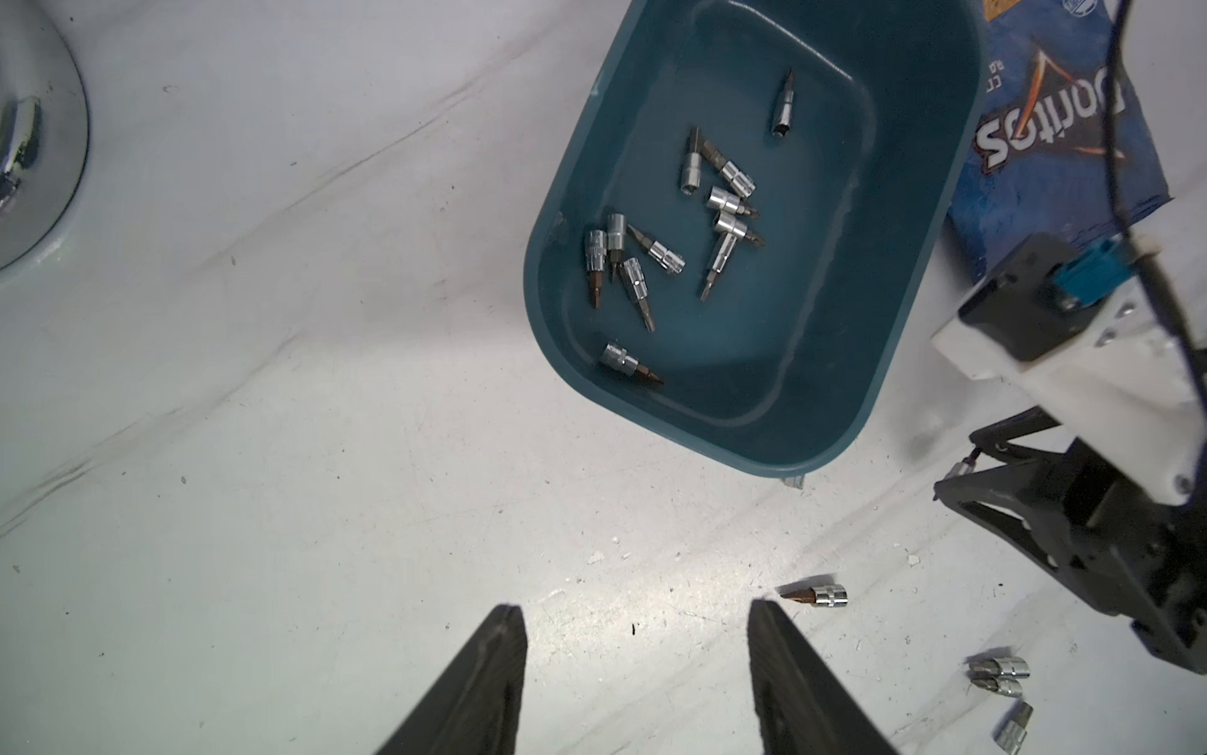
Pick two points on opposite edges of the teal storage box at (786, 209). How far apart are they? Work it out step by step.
Real size ≈ 16.8 cm
Edges: (575, 128), (925, 262)
Size in pixels = √((925 - 575)² + (262 - 128)²) = 375 px
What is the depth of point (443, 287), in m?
0.218
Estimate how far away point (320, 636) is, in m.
0.209
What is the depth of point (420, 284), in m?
0.216
